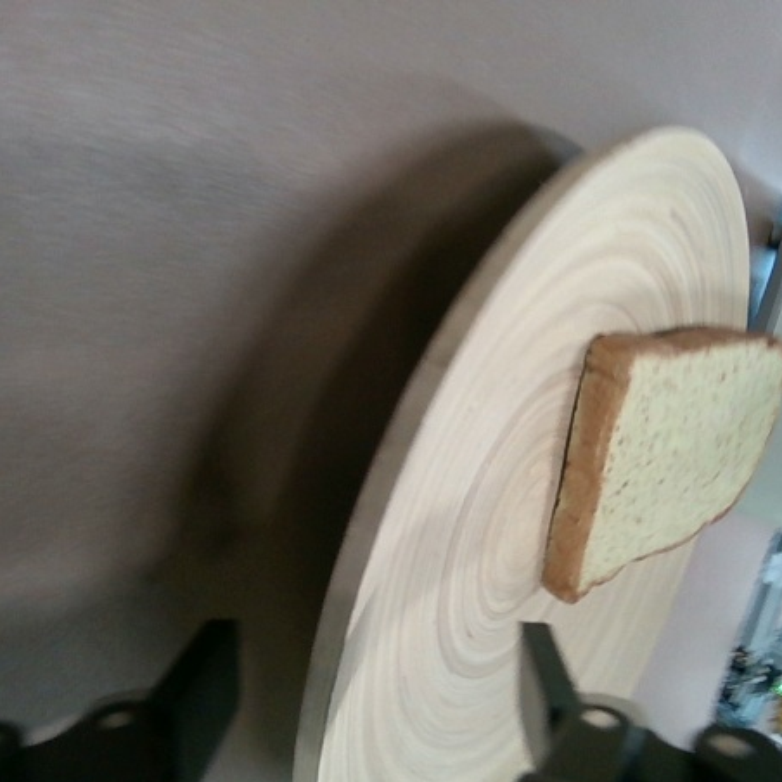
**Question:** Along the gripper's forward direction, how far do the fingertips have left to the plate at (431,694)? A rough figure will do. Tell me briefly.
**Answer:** Approx. 6 cm.

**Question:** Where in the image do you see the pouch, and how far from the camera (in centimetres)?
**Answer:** I can't tell, because I don't see any pouch.

